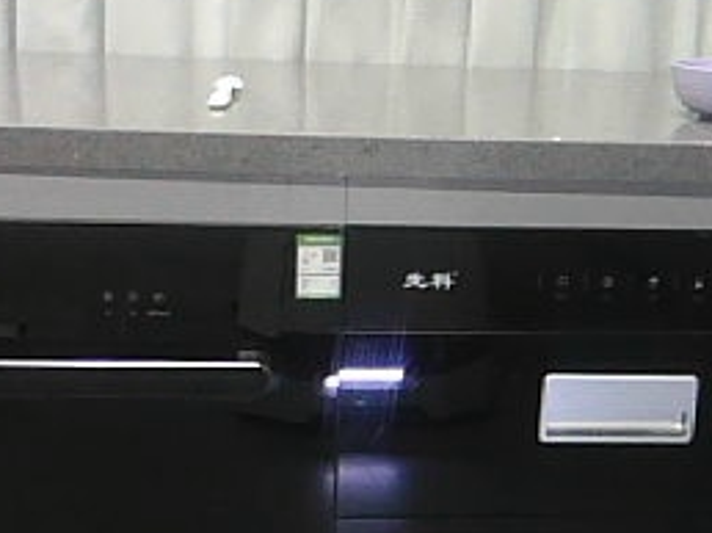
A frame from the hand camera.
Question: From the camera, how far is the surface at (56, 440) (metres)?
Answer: Depth: 1.35 metres.

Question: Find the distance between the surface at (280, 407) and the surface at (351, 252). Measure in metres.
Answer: Around 0.17 metres, point to point.

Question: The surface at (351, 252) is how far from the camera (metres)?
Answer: Roughly 1.34 metres from the viewpoint.

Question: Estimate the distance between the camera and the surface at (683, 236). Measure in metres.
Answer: 1.37 metres.

